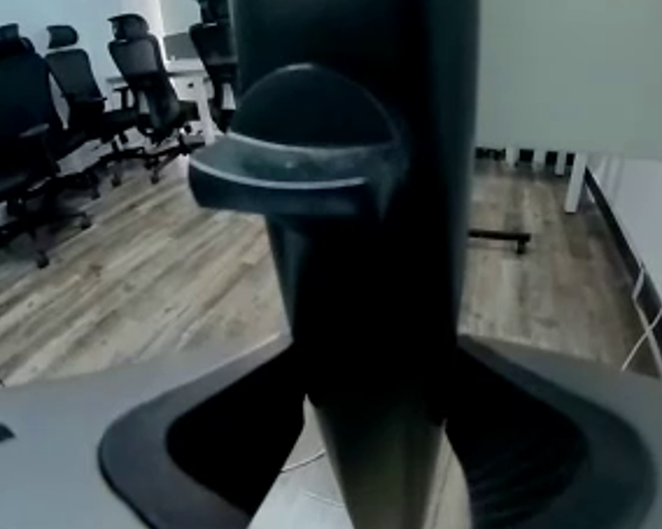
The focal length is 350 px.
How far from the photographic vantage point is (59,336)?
1.295m

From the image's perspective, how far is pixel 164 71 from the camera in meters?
2.005

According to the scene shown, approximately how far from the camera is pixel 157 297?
4.804 ft

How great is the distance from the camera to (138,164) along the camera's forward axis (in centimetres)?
281.0

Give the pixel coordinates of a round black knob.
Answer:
[297,136]

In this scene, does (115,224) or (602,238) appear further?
(115,224)

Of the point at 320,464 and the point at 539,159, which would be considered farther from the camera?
the point at 539,159

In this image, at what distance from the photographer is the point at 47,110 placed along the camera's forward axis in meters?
2.073

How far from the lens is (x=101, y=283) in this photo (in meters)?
1.559

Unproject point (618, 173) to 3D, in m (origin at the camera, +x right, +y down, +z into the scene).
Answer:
(1.418, -0.375, 1.360)

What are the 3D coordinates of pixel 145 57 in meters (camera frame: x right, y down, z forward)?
(-1.257, -1.271, 1.904)

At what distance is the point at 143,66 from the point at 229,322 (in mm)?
1830

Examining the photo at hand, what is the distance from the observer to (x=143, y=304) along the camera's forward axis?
1.435m

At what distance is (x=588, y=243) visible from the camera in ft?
4.553

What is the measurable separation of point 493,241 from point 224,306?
119.1 cm

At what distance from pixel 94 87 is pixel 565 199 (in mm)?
3583

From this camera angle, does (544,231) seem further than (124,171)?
No

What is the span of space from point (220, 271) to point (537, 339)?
128.6 centimetres
